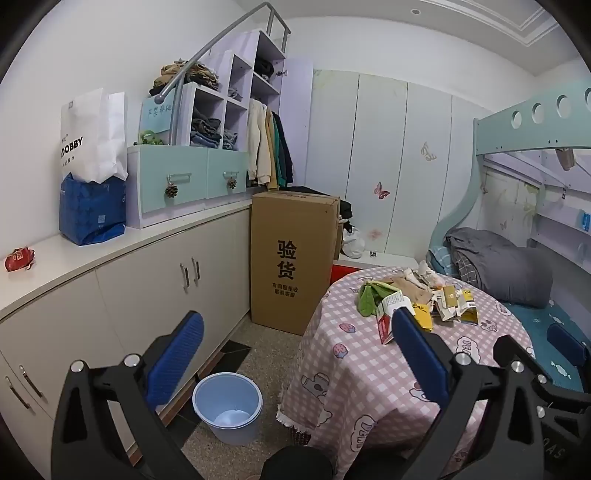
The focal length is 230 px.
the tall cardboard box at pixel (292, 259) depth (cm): 120
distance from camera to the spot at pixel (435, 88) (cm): 123
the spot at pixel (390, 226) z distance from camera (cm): 168
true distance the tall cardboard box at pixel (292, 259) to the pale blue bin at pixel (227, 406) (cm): 80
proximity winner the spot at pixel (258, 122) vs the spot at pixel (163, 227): spot at pixel (163, 227)
